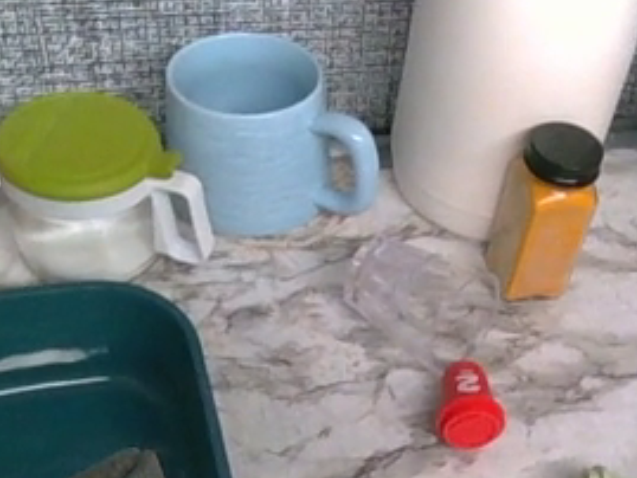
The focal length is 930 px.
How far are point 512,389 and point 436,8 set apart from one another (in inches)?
8.55

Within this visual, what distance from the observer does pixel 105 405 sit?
485mm

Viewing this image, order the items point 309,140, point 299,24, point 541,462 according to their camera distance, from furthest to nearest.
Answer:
point 299,24, point 309,140, point 541,462

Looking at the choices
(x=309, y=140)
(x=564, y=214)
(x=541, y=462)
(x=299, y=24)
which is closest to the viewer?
(x=541, y=462)

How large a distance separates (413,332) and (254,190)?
0.405ft

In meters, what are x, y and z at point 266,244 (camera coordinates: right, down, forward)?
(-0.031, 0.005, 0.585)

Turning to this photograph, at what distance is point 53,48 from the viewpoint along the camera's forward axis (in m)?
0.617

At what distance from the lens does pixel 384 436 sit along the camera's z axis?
0.489m

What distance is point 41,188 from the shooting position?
49.4 centimetres

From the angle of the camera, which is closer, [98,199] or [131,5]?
[98,199]

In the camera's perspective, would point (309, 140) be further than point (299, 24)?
No

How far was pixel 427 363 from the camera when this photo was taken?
1.729 ft

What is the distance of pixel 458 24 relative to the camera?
1.696 ft

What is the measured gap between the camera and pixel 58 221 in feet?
1.667

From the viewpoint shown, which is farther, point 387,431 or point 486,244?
point 486,244

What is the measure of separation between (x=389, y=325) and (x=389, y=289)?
2.1 centimetres

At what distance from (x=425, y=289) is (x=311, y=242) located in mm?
78

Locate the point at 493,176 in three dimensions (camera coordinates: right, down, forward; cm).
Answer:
(10.5, -3.7, 55.5)

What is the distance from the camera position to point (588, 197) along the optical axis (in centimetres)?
51.1

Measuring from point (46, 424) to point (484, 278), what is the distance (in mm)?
271

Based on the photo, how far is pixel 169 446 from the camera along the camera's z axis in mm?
469

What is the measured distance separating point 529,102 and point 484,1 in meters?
0.061

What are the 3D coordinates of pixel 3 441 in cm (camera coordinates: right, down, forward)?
(-15.4, 10.0, 46.8)
